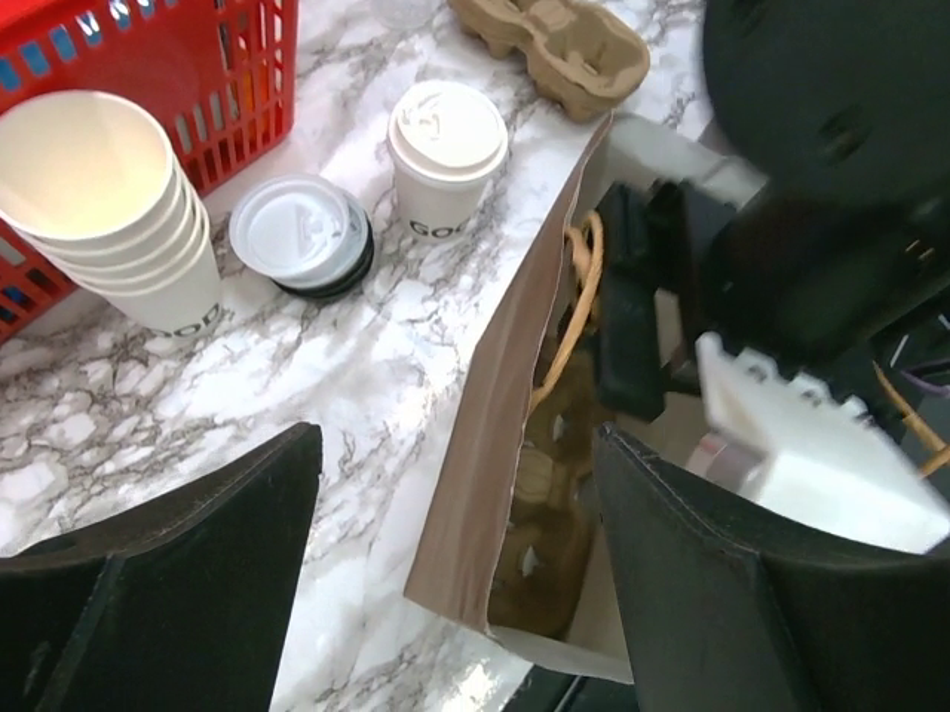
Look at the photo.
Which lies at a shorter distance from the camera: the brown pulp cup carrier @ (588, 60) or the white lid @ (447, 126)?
the white lid

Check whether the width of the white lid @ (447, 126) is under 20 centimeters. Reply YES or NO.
YES

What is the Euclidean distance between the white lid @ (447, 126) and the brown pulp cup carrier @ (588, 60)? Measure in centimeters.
26.6 centimeters

